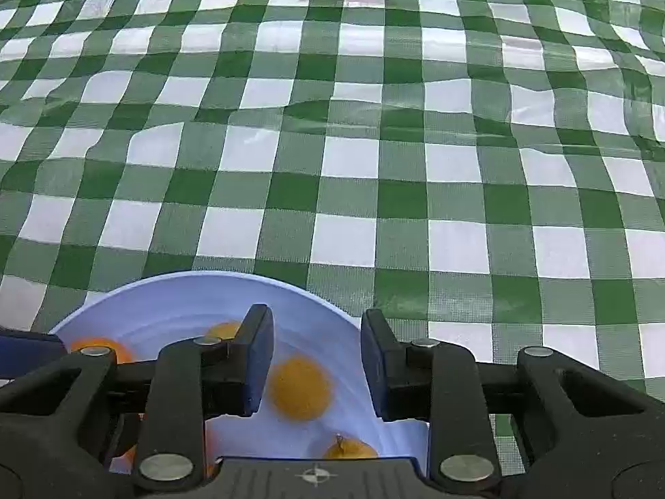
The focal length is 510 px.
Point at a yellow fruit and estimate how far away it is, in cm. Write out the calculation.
Position in the image: (299, 390)
Edges: (273, 405), (328, 373)
Apparent span = √((328 − 273)² + (405 − 373)²) = 64 px
True span ≈ 2.7 cm
Distance = focal length × true span / apparent span = 510 × 2.7 / 64 = 21.5 cm
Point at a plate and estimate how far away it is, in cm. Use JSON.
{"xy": [159, 308], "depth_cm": 22.1}
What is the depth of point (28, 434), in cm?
5.7
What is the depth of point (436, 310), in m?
0.234
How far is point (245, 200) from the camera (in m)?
0.275
